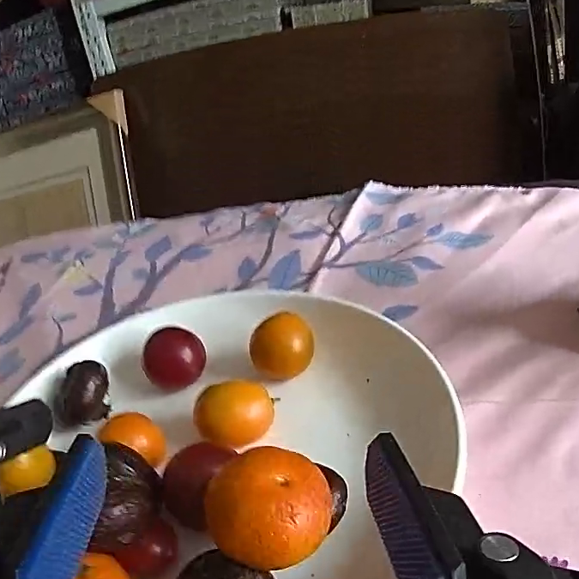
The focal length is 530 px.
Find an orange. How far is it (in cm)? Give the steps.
Position in the image: (269, 505)
Edges: (206, 495), (330, 520)
Span in the image = sqrt((330 - 206)^2 + (520 - 495)^2) = 126 px
Physical span: about 4.4 cm
Distance = focal length * physical span / span in the image = 530 * 4.4 / 126 = 18.5 cm
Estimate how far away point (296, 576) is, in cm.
20.2
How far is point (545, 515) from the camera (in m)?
0.196
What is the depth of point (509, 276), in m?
0.346
